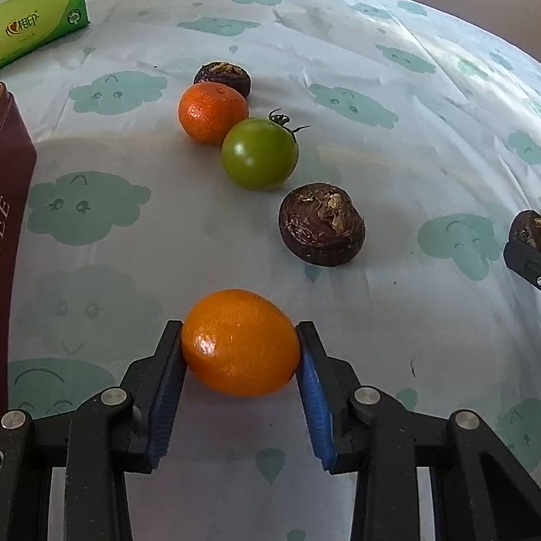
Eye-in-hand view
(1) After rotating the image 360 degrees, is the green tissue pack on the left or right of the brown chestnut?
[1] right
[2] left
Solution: 2
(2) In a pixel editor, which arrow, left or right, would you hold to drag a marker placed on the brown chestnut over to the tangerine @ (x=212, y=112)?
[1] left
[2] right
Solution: 1
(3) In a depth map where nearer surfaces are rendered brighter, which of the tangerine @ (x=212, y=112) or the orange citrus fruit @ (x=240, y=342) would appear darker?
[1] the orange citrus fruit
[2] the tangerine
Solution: 2
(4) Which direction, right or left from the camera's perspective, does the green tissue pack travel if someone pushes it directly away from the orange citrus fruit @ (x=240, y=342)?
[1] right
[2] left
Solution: 2
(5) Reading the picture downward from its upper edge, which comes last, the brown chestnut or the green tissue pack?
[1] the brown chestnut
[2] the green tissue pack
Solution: 1
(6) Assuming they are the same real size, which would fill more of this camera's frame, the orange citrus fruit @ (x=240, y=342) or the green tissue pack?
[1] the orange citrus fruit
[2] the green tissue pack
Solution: 1
